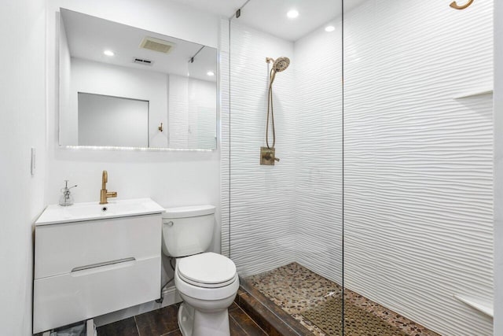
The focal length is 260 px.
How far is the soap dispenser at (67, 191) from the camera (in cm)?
166.6
